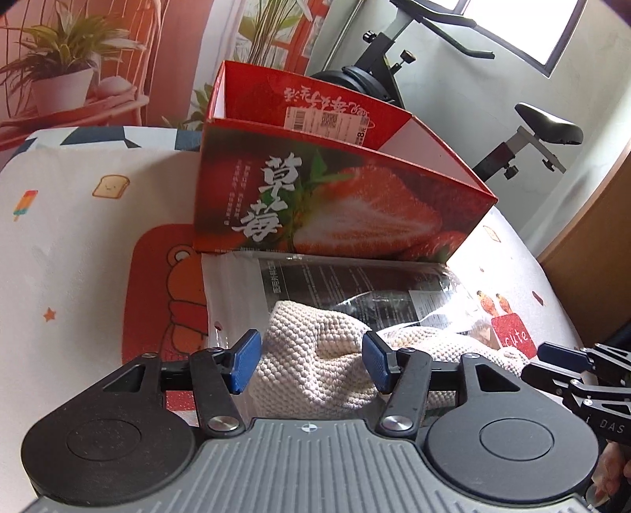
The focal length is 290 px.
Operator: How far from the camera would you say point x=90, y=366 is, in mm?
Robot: About 160 millimeters.
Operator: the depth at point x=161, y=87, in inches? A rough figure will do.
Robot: It's about 21 inches away.
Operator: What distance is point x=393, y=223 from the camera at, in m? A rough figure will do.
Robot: Depth: 0.28 meters.
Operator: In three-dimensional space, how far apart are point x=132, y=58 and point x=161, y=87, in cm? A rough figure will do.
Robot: 12 centimeters or so.
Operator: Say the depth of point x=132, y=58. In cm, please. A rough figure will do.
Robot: 43 centimeters.
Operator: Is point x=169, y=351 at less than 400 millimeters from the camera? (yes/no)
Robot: Yes.
